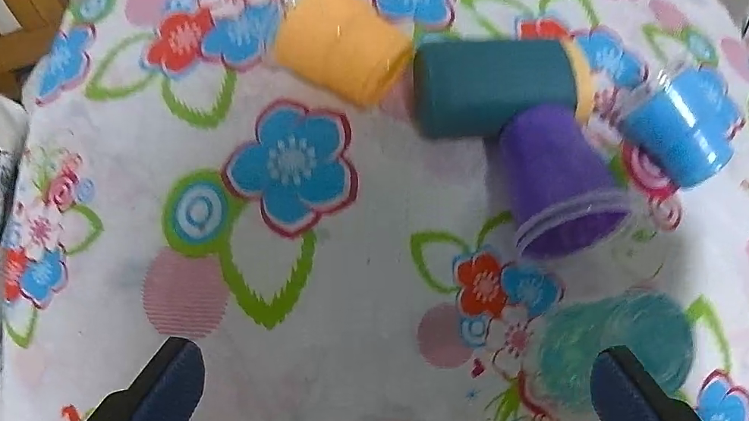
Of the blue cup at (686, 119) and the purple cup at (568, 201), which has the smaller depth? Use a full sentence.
Of the two, the blue cup at (686, 119) and the purple cup at (568, 201), the one nearest the camera is the purple cup.

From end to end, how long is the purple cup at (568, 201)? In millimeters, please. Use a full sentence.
From one end to the other, the purple cup at (568, 201) is roughly 90mm.

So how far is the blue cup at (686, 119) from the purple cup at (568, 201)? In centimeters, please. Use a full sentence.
The estimated distance from the purple cup at (568, 201) to the blue cup at (686, 119) is 13.6cm.

